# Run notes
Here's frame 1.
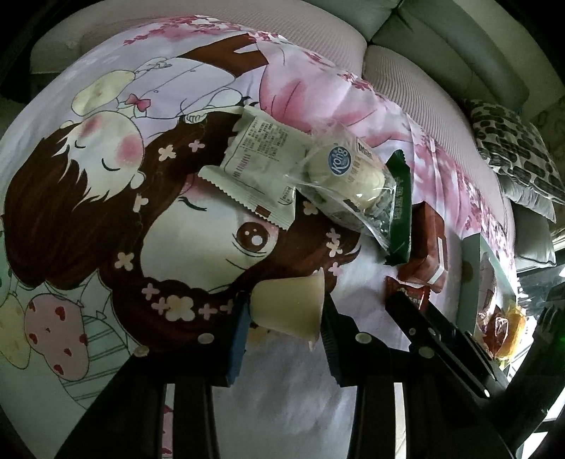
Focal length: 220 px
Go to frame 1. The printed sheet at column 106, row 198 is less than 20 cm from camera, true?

Yes

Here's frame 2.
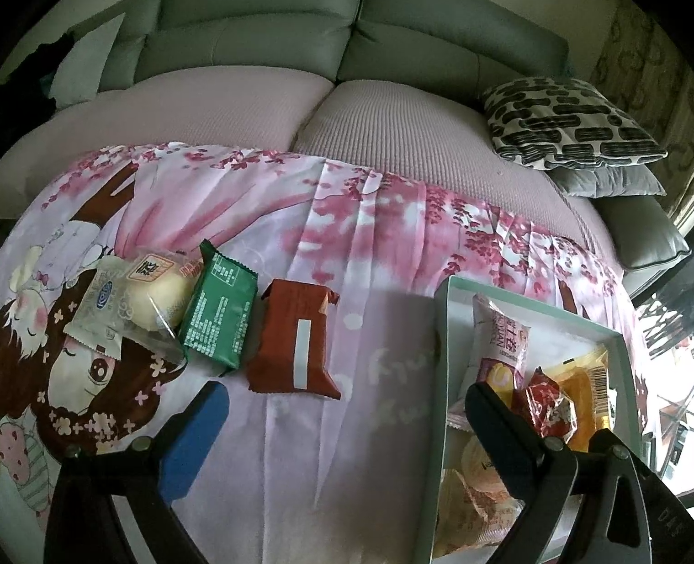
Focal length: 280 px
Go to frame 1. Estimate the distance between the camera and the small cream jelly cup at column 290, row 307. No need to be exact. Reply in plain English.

The small cream jelly cup at column 290, row 307 is at a depth of 10 cm.

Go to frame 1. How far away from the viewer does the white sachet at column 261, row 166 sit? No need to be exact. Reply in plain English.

The distance from the camera to the white sachet at column 261, row 166 comes out to 13 cm.

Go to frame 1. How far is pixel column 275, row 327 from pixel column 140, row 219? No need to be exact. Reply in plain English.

distance from pixel column 275, row 327 to pixel column 140, row 219 is roughly 10 cm

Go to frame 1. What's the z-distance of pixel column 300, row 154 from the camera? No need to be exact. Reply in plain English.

From where the picture was taken, pixel column 300, row 154 is about 14 cm away.

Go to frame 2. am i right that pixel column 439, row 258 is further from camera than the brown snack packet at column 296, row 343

Yes

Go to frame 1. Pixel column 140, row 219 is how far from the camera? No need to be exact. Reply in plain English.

The camera sees pixel column 140, row 219 at a depth of 11 cm.

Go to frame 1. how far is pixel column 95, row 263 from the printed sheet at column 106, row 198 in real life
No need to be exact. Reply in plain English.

distance from the printed sheet at column 106, row 198 to pixel column 95, row 263 is roughly 4 cm

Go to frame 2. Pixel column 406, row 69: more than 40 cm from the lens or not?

Yes

